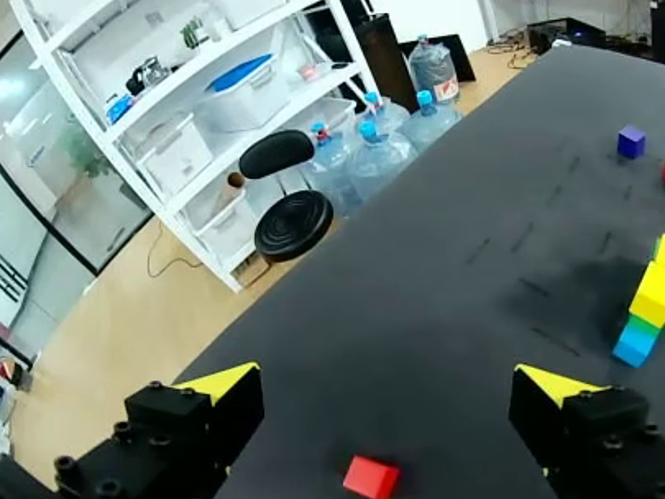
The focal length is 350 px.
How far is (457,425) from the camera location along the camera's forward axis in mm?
247

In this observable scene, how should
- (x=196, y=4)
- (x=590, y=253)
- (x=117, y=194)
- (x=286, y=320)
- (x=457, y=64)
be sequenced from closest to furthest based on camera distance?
(x=590, y=253) → (x=286, y=320) → (x=196, y=4) → (x=457, y=64) → (x=117, y=194)

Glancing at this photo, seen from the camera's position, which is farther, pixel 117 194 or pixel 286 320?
pixel 117 194

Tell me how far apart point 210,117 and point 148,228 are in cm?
182.2

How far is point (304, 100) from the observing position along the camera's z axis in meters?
1.462

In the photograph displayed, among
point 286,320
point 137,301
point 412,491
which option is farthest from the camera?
point 137,301

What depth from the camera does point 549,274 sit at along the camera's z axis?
0.289 metres

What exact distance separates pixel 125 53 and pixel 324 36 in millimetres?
1099

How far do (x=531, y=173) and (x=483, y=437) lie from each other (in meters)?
0.323

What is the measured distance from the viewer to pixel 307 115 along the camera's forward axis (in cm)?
176.1

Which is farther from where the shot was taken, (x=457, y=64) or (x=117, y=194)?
(x=117, y=194)

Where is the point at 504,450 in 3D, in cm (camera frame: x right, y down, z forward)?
(12.9, 16.2, 21.4)

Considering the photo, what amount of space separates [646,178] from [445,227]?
0.903ft

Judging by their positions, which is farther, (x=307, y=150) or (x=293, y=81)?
(x=293, y=81)

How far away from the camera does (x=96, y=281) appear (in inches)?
110.22

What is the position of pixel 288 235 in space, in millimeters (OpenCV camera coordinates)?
(-156, -48, 1205)

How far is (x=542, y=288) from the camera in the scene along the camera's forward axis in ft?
0.936

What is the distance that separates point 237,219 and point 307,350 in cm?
125.4

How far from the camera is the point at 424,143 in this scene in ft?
4.133

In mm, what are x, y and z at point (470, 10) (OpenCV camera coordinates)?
(1031, -1938, 2131)

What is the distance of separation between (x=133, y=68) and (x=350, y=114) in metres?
1.166

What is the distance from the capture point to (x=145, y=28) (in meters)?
1.290

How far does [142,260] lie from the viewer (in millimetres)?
2535
